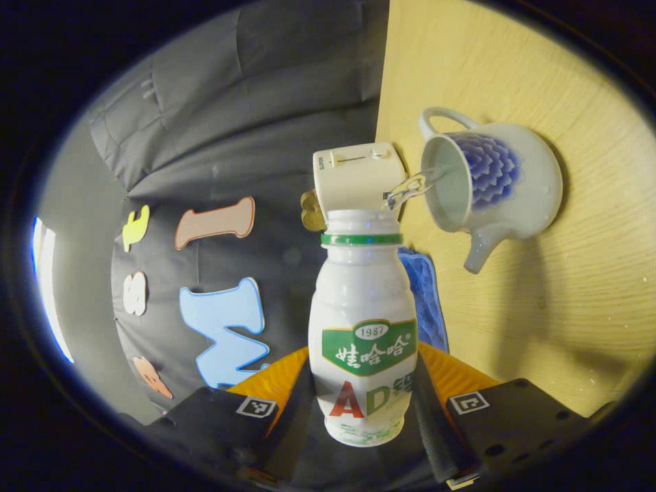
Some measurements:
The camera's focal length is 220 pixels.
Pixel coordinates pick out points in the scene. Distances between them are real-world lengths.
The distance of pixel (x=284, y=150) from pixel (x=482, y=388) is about 814 millimeters.
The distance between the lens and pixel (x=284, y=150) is 699 millimeters.
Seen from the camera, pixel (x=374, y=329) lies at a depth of 82 millimeters.
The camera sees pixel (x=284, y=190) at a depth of 685 millimeters.
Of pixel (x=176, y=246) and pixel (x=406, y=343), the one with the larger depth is pixel (x=176, y=246).
